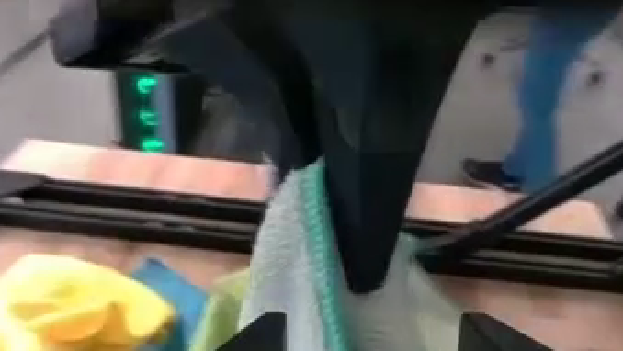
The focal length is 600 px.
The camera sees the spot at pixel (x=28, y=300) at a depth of 48.2 centimeters.
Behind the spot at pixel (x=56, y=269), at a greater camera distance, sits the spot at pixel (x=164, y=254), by 10.2 centimeters.
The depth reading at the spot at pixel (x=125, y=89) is 207.6 centimeters.
